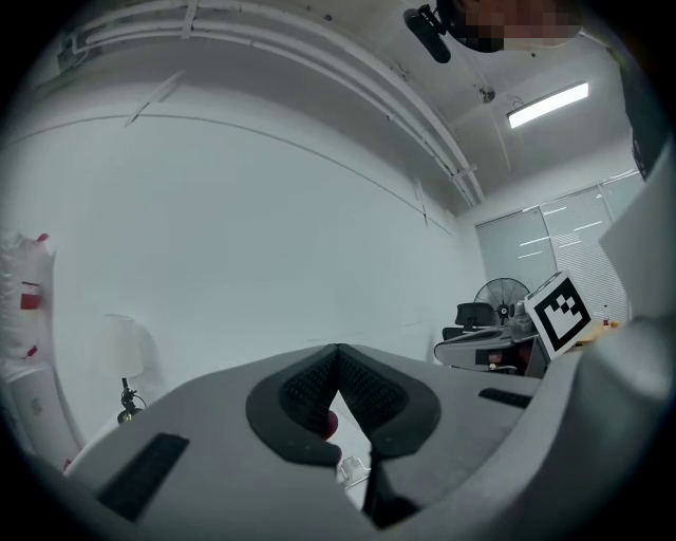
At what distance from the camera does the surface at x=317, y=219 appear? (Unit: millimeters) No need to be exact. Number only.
812

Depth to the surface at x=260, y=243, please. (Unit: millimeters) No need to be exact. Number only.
633

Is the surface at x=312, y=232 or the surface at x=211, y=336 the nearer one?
surface at x=211, y=336

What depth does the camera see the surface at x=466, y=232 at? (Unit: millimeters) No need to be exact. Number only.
2193

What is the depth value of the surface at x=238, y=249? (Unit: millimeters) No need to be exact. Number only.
579

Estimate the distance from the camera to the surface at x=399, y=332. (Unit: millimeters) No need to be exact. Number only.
979

